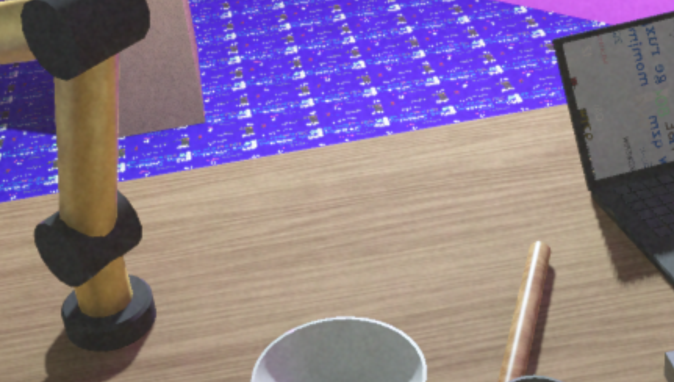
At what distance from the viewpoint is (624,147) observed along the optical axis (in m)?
1.418

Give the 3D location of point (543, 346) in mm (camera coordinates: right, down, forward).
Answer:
(215, 163, 1198)

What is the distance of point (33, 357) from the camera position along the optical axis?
1263mm

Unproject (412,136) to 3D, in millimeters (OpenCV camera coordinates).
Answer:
(105, -76, 1586)

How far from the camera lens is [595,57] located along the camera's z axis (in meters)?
1.410

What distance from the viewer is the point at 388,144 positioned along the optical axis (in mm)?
1575

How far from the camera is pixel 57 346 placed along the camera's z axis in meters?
1.275

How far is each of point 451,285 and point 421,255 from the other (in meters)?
0.068

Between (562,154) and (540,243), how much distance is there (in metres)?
0.238

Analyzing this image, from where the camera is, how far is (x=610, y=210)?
4.494 feet

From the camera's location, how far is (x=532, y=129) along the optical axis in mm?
1569

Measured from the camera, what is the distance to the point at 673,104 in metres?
1.429

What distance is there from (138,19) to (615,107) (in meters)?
0.659

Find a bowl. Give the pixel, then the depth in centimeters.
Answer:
(338,379), 117.9 centimeters
